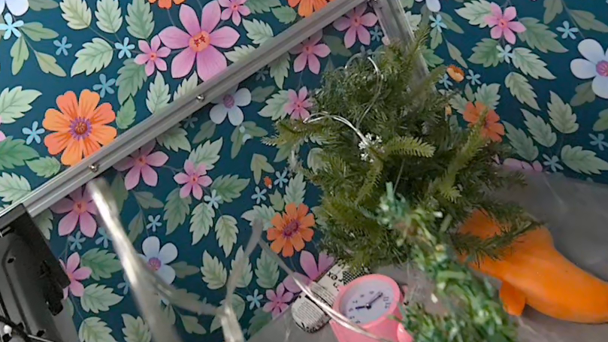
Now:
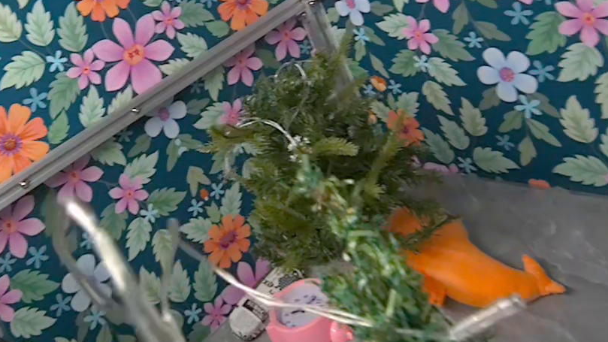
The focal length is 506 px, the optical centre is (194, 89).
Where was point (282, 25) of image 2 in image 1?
[352, 11]
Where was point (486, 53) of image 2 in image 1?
[582, 45]
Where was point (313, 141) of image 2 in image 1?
[386, 140]
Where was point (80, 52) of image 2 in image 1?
[147, 39]
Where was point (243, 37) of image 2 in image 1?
[311, 23]
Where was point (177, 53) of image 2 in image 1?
[243, 40]
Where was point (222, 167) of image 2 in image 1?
[286, 155]
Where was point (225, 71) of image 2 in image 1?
[291, 58]
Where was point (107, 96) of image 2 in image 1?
[173, 83]
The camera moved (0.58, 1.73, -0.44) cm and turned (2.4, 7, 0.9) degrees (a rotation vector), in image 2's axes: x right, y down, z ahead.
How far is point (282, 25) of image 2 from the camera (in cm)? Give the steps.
In image 1: (352, 11)
Lens distortion: small
Corrected for the turn = (352, 11) rotated by (-2.4, -7, -0.9) degrees = (285, 33)
Parallax in y = 33 - 25 = 8 px, too small to triangulate
Depth: about 105.5 cm
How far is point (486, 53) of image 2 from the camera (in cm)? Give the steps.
In image 1: (582, 45)
Lens distortion: small
Corrected for the turn = (582, 45) rotated by (-2.4, -7, -0.9) degrees = (490, 64)
Parallax in y = 64 - 53 = 11 px
Pixels from centre = 64 - 89 = -25 px
Depth = (focal length * move down - pixels from centre * move ahead) / parallax = (506 * 1.73 - (-25) * (-0.44)) / 11 = (875.38 - 11) / 11 = 864.38 / 11 = 78.6 cm
